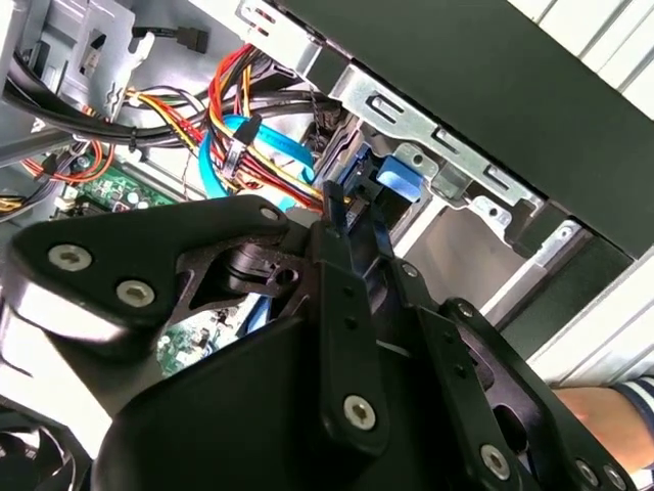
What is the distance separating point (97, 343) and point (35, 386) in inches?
0.61

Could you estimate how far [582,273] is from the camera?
0.14 m

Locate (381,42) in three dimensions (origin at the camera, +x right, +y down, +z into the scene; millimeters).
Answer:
(16, -59, 117)

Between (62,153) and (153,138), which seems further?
(62,153)

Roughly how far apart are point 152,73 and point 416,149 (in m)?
0.22

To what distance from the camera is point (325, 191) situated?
0.15 m

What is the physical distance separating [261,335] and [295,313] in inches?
0.70

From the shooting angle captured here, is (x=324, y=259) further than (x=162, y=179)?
No

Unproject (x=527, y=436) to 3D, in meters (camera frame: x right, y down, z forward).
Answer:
(0.047, 0.044, 0.092)

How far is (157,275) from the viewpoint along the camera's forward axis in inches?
2.84

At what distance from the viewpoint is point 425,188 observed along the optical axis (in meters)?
0.15

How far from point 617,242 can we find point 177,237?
0.14 meters

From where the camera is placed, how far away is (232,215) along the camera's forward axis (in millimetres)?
101

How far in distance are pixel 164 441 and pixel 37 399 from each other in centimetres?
3.0

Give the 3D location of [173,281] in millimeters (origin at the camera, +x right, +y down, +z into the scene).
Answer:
(-28, 7, 73)

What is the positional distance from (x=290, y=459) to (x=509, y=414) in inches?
2.61

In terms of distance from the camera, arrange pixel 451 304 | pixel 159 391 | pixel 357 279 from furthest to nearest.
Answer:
pixel 451 304 → pixel 357 279 → pixel 159 391

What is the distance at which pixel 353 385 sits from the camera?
0.07 metres

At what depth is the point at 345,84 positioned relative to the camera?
12.7 cm

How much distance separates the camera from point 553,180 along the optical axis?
132mm

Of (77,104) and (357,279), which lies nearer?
(357,279)

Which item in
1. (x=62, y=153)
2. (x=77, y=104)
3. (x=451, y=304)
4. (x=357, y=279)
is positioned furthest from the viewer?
(x=62, y=153)

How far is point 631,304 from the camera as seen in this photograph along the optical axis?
35.1cm
